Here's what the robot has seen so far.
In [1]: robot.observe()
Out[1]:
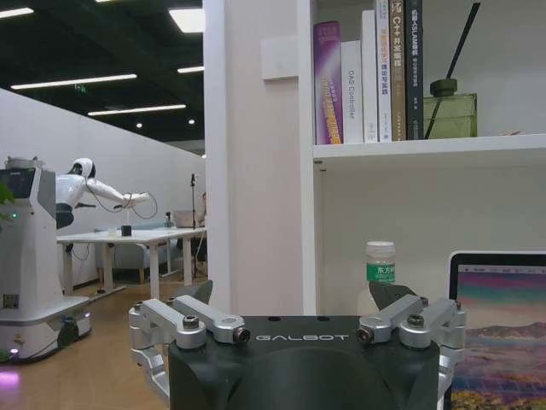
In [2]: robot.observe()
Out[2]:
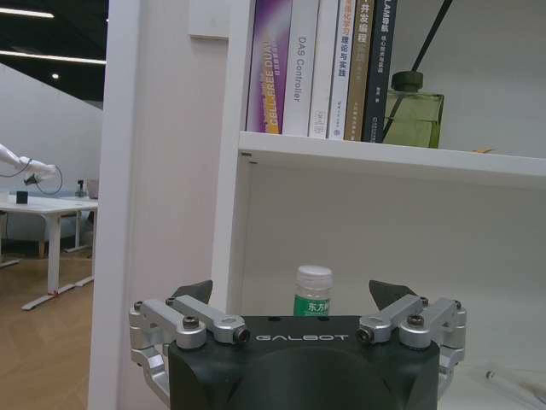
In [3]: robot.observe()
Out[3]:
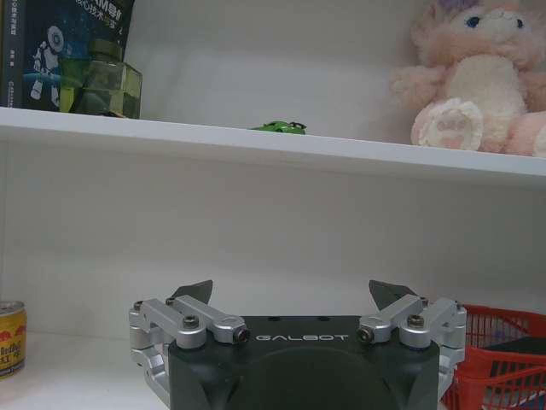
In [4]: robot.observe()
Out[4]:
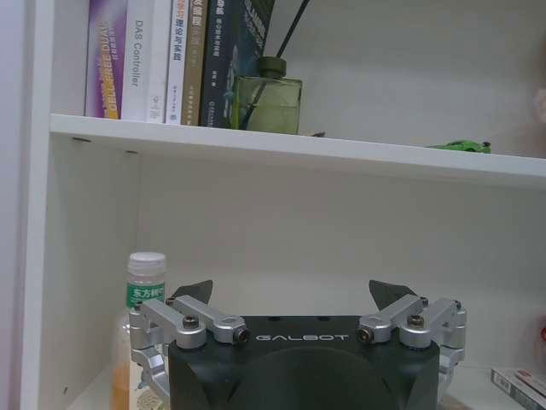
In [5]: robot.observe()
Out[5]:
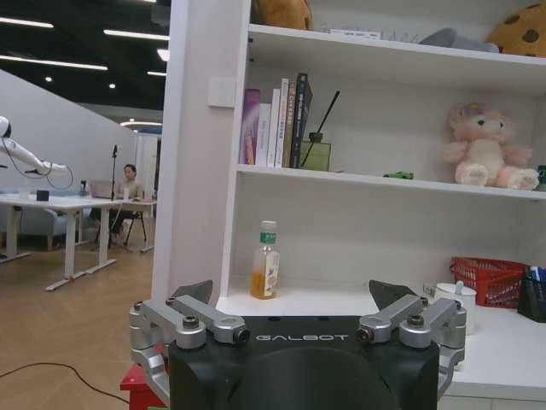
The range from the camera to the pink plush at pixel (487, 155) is 38.8 inches.
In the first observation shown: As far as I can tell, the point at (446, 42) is 25.9 inches from the camera.
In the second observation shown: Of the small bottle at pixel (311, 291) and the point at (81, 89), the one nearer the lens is the small bottle at pixel (311, 291).
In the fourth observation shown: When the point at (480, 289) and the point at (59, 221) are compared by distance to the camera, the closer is the point at (59, 221).
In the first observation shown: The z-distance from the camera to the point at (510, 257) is 12.4 inches.
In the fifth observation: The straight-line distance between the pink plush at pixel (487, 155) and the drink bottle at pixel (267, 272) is 28.7 inches.
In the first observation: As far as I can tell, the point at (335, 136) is 20.8 inches from the camera.
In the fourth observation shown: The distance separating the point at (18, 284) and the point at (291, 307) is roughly 19.0 inches.
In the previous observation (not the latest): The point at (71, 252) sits 15.4 inches from the camera.
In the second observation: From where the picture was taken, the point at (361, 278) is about 23.2 inches away.
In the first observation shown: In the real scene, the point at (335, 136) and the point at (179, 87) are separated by 243.1 inches, point to point.
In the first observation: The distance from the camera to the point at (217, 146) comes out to 29.7 inches.
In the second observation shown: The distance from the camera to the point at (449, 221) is 23.0 inches.
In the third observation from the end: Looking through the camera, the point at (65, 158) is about 22.4 inches away.
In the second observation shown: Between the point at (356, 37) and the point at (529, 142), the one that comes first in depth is the point at (356, 37).
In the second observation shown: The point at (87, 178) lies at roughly 190.5 inches from the camera.
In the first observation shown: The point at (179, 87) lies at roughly 238.7 inches from the camera.
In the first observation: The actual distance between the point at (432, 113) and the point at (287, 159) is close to 11.8 inches.
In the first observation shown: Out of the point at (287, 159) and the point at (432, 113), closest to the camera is the point at (432, 113).
